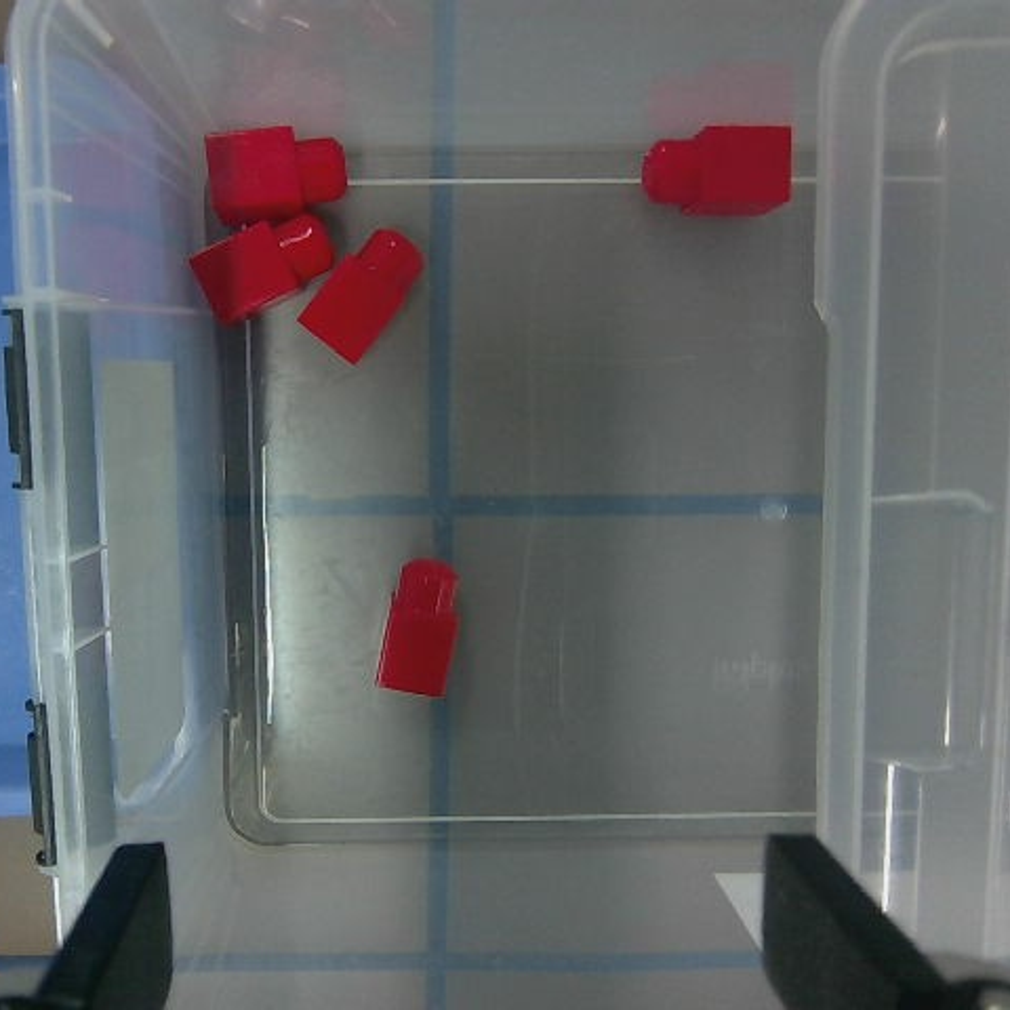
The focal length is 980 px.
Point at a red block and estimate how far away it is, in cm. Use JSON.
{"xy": [731, 169], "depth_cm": 41.0}
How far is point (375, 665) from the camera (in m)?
0.470
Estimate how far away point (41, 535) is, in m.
0.293
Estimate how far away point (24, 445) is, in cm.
29.2
